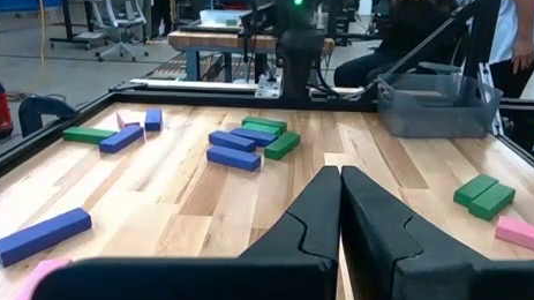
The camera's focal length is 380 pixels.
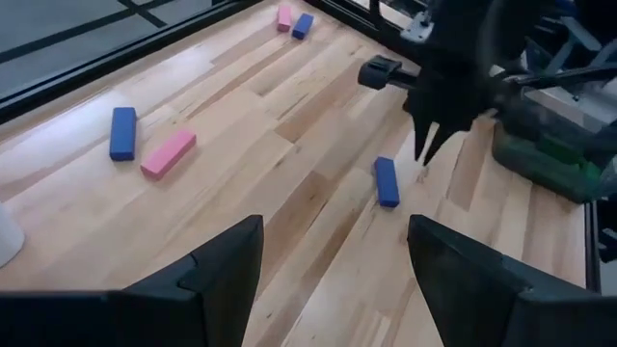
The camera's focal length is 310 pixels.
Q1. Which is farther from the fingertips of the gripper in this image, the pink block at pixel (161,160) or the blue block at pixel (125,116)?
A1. the blue block

